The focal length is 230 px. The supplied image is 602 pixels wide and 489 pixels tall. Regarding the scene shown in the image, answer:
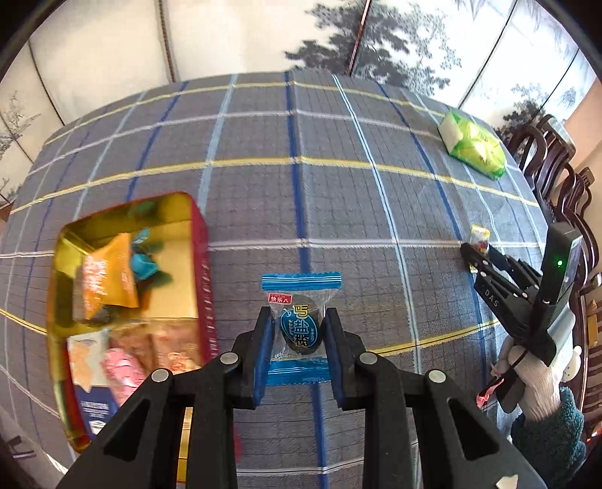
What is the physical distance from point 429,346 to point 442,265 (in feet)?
0.310

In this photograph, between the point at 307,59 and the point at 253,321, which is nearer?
the point at 253,321

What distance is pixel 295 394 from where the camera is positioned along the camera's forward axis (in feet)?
0.558

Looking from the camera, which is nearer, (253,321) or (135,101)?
(253,321)

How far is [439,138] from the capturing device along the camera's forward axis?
0.336 metres

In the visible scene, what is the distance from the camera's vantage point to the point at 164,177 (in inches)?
9.38

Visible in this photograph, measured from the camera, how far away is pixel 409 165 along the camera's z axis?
0.943ft

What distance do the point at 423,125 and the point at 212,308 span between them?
45.6 centimetres

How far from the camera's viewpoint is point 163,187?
0.233 metres

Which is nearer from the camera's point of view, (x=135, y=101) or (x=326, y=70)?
(x=135, y=101)

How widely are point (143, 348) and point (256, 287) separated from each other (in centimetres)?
11.7

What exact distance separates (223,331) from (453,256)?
26.7 centimetres

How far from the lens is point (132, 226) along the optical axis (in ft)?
0.646

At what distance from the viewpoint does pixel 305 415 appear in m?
0.163

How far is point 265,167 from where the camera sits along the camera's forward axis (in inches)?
10.06

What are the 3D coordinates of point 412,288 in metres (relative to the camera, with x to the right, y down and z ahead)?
(0.116, 0.034, 0.217)

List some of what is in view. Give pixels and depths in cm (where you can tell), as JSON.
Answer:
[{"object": "blue-sealed salted plum packet", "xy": [301, 326], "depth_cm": 10.6}, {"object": "counter", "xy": [339, 196], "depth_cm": 25.0}, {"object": "red toffee tin", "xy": [201, 263]}]

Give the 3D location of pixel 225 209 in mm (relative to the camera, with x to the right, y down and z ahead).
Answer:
(-77, -48, 229)
